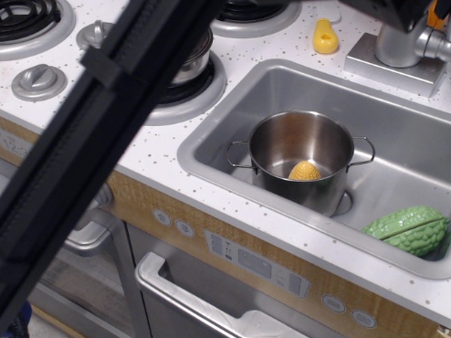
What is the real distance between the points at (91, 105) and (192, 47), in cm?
3.9
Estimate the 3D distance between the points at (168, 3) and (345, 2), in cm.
8.2
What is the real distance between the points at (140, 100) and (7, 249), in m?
0.07
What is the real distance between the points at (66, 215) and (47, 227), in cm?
0.7
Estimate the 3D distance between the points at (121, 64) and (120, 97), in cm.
1.1
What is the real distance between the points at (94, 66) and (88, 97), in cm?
1.1
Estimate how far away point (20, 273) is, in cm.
19.1
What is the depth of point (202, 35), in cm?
19.2
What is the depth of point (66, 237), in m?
0.20
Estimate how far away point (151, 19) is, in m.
0.18
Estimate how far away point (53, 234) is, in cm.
19.2
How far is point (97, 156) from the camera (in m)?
0.19
